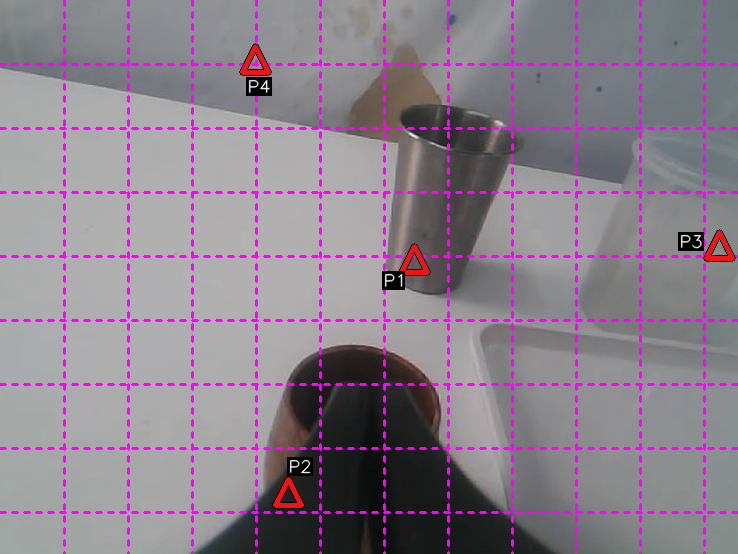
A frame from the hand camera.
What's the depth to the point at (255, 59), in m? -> Approx. 0.751 m.
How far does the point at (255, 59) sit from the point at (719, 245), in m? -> Approx. 0.559 m.
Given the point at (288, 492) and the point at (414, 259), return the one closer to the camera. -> The point at (288, 492).
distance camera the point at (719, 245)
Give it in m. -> Approx. 0.414 m.
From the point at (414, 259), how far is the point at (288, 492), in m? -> Approx. 0.384 m.
